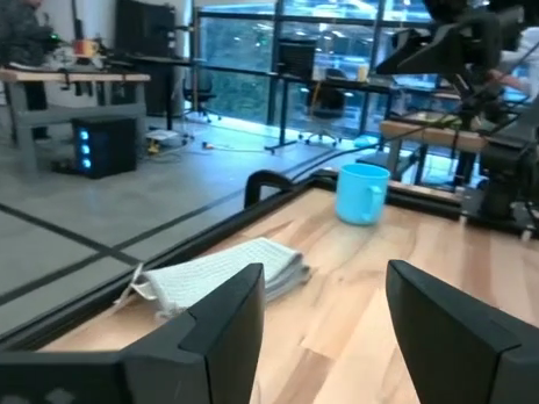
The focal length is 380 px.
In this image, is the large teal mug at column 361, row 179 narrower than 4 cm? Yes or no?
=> no
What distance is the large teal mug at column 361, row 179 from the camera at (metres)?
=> Depth: 0.610 m.
